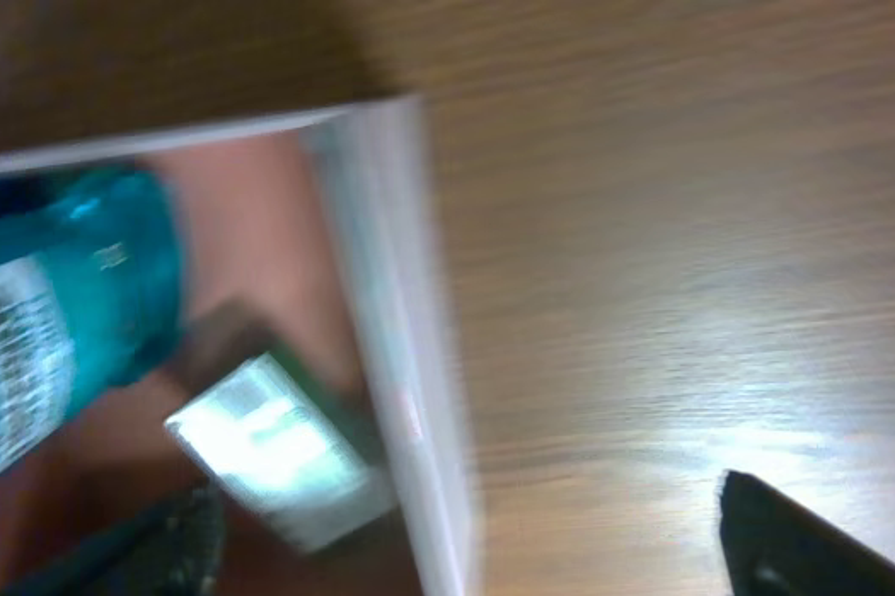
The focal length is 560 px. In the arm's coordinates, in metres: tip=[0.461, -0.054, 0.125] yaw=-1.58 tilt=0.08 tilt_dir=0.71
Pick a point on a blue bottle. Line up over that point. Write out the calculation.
Blue bottle: at (50, 283)
Where the gripper would land: (477, 273)
Error right in the image ≈ -0.118 m
Error up in the image ≈ 0.017 m
Image right, in the arm's axes = (cos(yaw), sin(yaw)) = (cos(-1.58), sin(-1.58)) = (-0.009, -1.000)
Image up, in the arm's axes = (-sin(yaw), cos(yaw)) = (1.000, -0.009)
Move = error right · image right + error up · image up = -0.118 · (-0.009, -1.000) + 0.017 · (1.000, -0.009) = (0.018, 0.118) m
Goal = tip + move = (0.461, -0.054) + (0.018, 0.118) = (0.479, 0.064) m
Distance to move = √(0.018² + 0.118²) = 0.119 m
Lined up to begin with (within 0.02 m)? 0.119 ≥ 0.02, so no
